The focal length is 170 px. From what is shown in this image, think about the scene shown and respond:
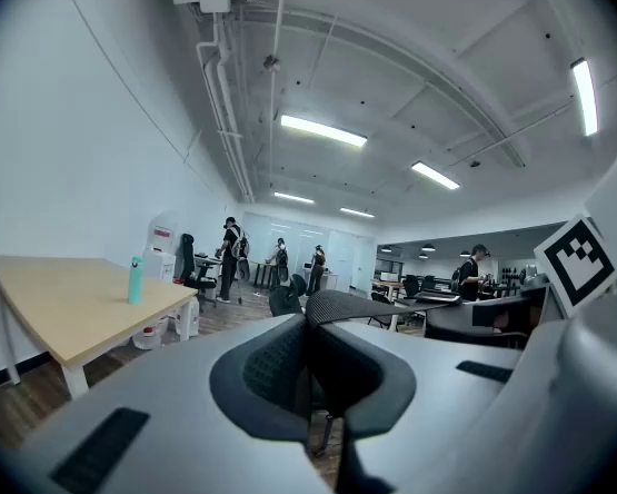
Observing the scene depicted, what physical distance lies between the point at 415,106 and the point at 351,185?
3.584 meters

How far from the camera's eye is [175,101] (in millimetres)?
1394

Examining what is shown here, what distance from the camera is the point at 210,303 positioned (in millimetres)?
3194

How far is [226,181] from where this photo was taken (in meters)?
4.395

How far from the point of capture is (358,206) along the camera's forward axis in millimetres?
6521

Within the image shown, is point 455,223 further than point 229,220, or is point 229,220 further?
point 455,223

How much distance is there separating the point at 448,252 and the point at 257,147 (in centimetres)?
693.8

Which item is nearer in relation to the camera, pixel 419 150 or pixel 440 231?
pixel 419 150

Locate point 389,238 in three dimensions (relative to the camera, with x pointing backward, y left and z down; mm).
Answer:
(-6253, -3195, -301)

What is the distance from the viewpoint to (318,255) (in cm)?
564.1

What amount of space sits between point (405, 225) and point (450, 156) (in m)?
2.981

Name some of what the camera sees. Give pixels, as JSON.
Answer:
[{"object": "strap", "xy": [344, 306]}]

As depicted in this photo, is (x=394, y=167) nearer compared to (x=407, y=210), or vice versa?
(x=394, y=167)

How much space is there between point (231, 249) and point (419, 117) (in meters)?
4.948

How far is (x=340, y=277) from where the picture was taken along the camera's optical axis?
623.9 centimetres

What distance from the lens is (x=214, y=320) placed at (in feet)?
8.269

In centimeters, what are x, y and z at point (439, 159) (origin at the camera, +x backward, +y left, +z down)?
(-361.4, -365.6, -236.7)

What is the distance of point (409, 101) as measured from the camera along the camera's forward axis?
2.261m
